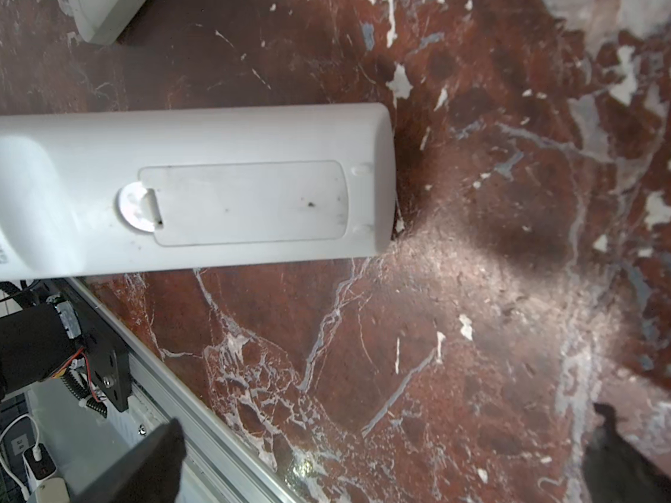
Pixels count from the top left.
claw tip to the remote at pixel column 193, row 189 distance:
82mm
required vertical end effector shift to the battery cover at pixel column 241, row 203, wrist frame:
36mm up
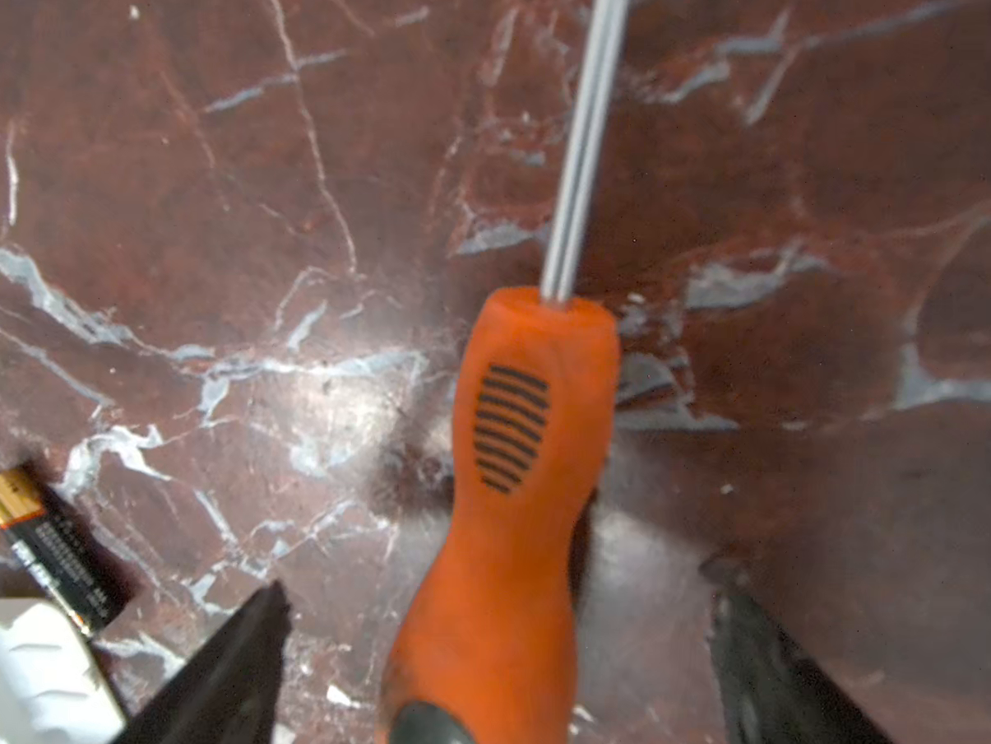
claw tip to the orange-handled screwdriver at pixel column 525, row 450 distance:
37mm
